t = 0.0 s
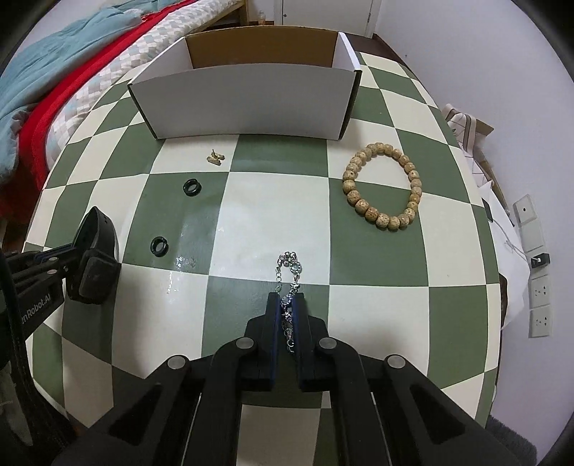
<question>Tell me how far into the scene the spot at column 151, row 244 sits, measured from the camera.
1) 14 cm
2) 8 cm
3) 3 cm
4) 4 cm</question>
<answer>1)</answer>
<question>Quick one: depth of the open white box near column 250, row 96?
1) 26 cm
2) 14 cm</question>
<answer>2)</answer>
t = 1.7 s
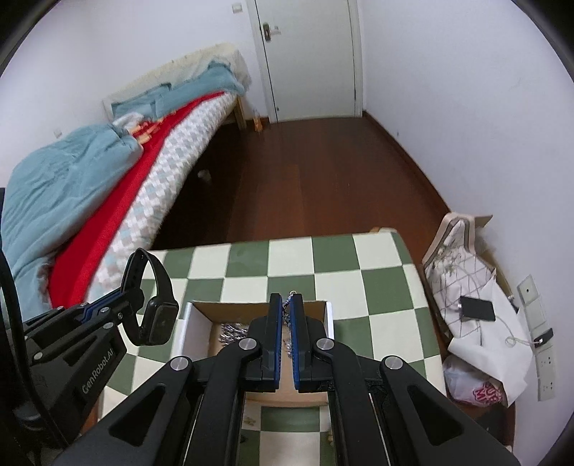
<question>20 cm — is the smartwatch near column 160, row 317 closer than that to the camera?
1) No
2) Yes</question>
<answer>2)</answer>
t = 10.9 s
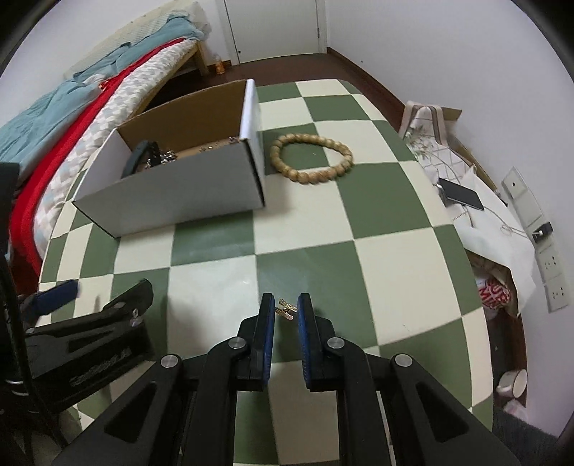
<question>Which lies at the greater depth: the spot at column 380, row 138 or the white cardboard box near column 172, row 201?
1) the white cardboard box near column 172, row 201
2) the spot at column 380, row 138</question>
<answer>2)</answer>
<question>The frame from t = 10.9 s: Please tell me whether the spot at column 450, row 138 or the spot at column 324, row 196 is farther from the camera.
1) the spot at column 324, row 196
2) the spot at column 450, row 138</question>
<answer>2)</answer>
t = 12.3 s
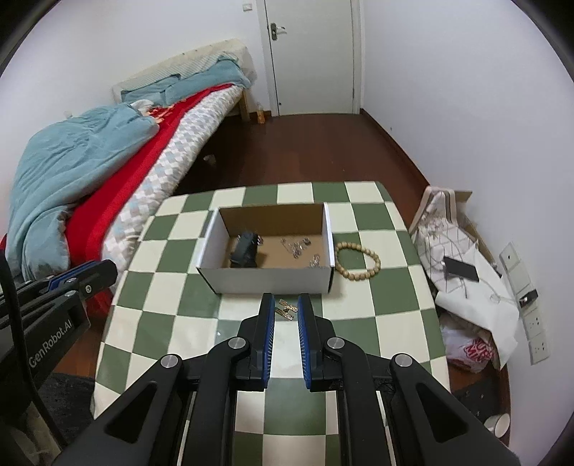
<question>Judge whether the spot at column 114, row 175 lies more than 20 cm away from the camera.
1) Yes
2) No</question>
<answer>1)</answer>
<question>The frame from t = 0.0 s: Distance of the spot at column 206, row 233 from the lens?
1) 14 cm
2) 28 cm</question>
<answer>1)</answer>
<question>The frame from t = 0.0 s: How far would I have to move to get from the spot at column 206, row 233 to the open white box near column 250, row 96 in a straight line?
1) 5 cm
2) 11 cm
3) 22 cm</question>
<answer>2)</answer>
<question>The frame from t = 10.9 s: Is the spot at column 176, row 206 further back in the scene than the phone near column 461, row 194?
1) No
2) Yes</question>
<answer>1)</answer>
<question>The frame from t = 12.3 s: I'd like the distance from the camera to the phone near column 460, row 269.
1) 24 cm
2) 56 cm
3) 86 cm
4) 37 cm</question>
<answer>2)</answer>
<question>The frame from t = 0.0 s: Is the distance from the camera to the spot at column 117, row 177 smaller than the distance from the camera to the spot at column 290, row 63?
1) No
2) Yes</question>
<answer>2)</answer>
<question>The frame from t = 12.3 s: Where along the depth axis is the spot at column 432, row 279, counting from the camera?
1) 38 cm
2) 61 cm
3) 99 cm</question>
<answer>2)</answer>
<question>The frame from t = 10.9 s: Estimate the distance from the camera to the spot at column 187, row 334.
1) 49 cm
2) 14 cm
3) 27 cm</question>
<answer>2)</answer>
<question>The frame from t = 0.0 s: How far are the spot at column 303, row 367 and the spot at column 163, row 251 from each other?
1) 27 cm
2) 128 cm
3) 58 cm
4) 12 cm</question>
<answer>4)</answer>
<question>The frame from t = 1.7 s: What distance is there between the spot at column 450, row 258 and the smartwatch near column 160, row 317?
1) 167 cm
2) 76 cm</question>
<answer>2)</answer>
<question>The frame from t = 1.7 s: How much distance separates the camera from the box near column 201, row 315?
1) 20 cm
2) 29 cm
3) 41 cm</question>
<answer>2)</answer>
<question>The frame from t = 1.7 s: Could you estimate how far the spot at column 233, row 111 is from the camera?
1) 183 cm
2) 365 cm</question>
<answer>1)</answer>
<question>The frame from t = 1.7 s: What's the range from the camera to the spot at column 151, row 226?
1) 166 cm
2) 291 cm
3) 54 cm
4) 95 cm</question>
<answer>3)</answer>
